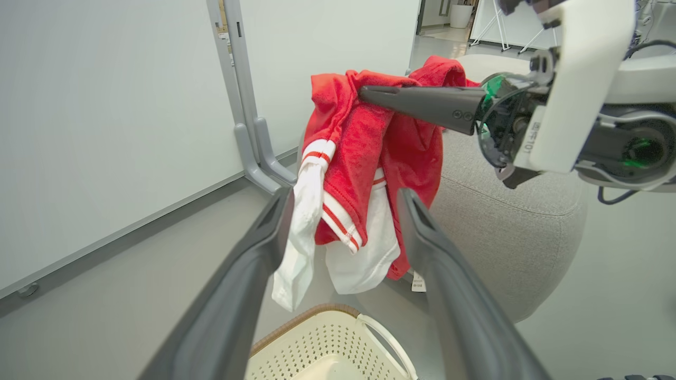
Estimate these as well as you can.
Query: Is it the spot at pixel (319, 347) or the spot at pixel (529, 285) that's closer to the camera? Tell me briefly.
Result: The spot at pixel (529, 285).
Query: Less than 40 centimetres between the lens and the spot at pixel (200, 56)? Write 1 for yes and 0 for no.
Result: 0
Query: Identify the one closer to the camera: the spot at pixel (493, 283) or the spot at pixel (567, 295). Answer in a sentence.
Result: The spot at pixel (493, 283) is closer.
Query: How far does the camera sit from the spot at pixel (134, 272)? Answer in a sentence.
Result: It's 65.6 centimetres away.
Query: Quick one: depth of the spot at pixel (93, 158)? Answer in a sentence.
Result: The depth is 55.7 centimetres.
